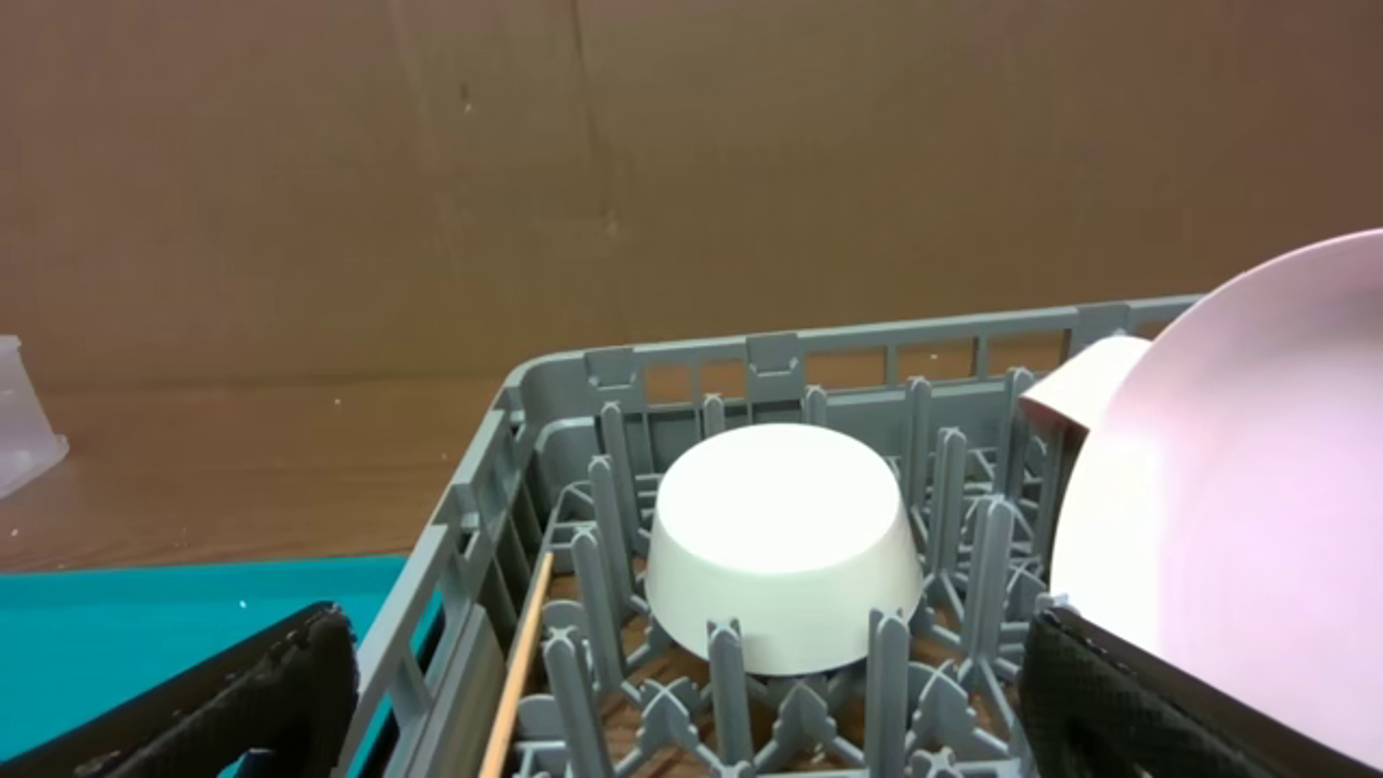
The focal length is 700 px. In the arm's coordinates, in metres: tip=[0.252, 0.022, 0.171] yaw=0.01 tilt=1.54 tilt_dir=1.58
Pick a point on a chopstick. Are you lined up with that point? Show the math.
Chopstick: pixel (519, 662)
Where the gripper would land if lowered vertically: below the image
Offset right in the image ≈ -0.088 m
Offset up in the image ≈ 0.144 m
Image right, in the arm's axes = (cos(yaw), sin(yaw)) = (cos(0.01), sin(0.01)) = (1.000, 0.010)
Image up, in the arm's axes = (-sin(yaw), cos(yaw)) = (-0.010, 1.000)
Move = offset right × image right + offset up × image up = -0.088 × (1.000, 0.010) + 0.144 × (-0.010, 1.000) = (-0.089, 0.143) m
New position = tip + move = (0.252, 0.022) + (-0.089, 0.143) = (0.163, 0.165) m
Distance to move = √((-0.089)² + 0.143²) = 0.168 m
Lined up (within 0.02 m)? 0.168 ≥ 0.02, so no
